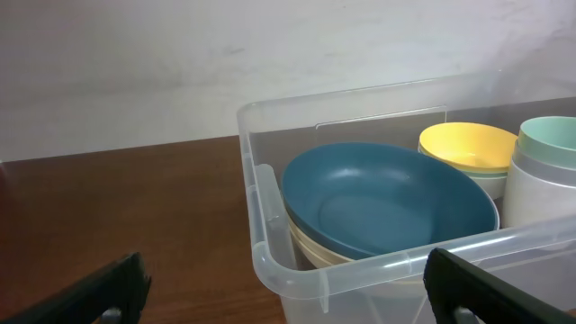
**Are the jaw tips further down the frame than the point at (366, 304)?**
nope

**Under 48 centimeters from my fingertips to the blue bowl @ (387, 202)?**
yep

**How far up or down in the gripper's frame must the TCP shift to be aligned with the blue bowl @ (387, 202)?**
12.1 centimeters down

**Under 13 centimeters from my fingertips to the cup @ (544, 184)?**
nope

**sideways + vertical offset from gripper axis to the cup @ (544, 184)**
22.2 centimeters to the right; 5.5 centimeters down

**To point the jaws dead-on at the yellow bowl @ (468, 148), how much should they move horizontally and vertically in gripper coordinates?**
25.2 centimeters to the right; 8.9 centimeters down

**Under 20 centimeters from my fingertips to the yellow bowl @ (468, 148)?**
nope

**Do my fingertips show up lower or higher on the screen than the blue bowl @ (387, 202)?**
lower

